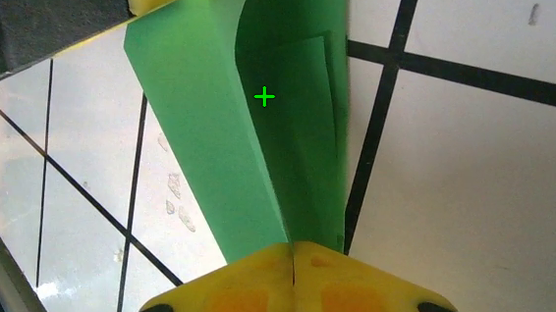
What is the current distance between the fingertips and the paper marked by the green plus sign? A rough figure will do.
Approx. 4 cm
